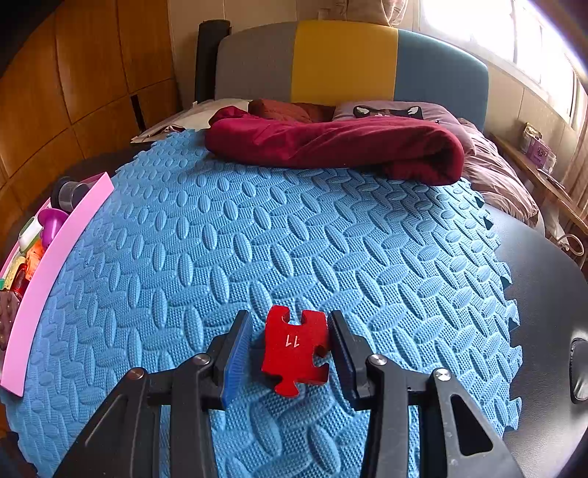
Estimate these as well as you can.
<question>Point to a blue foam mat. If something is missing from the image, reply n/a.</question>
<answer>column 294, row 228</answer>
<question>depth from camera for the cat pillow at column 386, row 110
If something is missing from the image, reply n/a.</question>
<answer>I'd say 50.9 cm.</answer>
